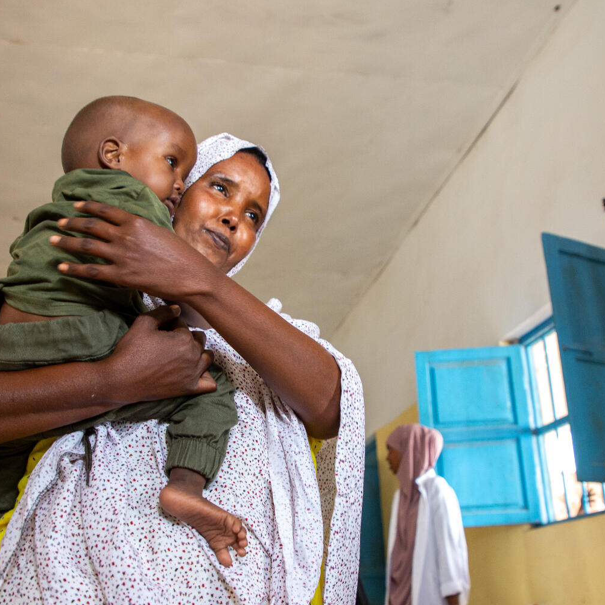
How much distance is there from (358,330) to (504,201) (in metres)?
3.70

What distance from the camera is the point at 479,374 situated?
193 inches

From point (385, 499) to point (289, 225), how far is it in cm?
283

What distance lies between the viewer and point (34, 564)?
844 mm

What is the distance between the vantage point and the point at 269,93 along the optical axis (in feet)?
17.5

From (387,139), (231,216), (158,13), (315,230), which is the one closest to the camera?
(231,216)

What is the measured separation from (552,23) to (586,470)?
3044 millimetres

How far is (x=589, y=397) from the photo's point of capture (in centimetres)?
317

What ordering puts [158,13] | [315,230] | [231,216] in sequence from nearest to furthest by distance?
1. [231,216]
2. [158,13]
3. [315,230]

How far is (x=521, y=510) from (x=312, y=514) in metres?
3.93

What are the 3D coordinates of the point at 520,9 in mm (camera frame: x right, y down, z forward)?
(1386, -1861, 4602)

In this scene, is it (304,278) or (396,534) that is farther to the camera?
(304,278)

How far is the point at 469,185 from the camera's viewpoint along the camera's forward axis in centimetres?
579

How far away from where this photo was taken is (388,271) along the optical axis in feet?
25.2

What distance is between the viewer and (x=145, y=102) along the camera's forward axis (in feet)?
4.18

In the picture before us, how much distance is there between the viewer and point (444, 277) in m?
6.15

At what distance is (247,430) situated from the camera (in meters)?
1.06

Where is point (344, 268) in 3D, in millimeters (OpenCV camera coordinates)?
(450, -365, 7882)

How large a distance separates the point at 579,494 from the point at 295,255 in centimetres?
403

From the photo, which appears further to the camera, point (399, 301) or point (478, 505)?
point (399, 301)

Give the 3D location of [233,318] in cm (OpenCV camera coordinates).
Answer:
(-9, 2, 97)

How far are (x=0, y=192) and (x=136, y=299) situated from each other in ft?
18.6

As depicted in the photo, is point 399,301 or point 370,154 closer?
point 370,154
